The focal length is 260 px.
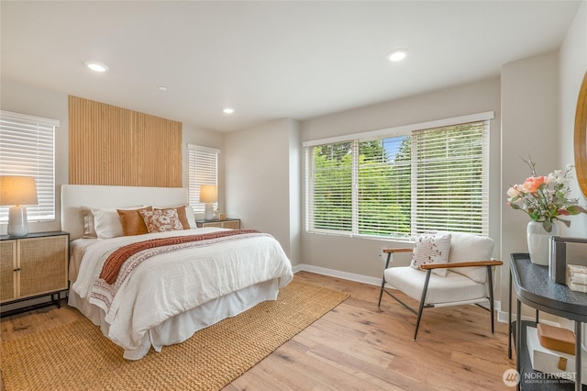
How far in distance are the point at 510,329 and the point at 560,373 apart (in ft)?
2.52

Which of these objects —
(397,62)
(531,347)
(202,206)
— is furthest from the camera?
(202,206)

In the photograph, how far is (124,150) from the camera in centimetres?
386

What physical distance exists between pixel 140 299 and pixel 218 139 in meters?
3.79

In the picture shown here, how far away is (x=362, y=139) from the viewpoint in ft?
12.5

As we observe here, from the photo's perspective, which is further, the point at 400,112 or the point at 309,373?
the point at 400,112

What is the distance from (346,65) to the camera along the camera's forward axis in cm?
258

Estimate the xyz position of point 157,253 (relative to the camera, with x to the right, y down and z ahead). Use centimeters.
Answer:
(-116, 49, 220)

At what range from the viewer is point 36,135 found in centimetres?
308

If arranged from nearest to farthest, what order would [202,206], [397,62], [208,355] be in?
[208,355]
[397,62]
[202,206]

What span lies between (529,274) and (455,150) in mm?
1941

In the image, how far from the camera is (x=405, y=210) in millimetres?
3477

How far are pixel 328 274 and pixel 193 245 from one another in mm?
2396

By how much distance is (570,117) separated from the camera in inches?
78.2

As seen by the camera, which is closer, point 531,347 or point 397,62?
point 531,347

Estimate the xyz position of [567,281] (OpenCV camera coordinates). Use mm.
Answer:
(1408, 441, 1331)

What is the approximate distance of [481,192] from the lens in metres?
2.95

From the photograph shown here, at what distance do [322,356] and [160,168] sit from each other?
3723 mm

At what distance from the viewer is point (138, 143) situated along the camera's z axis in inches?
158

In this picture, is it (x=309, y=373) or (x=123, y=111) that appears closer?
(x=309, y=373)

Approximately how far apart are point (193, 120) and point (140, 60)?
2036mm

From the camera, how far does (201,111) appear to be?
3949 mm

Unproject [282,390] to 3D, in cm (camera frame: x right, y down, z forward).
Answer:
(-8, 128, 170)
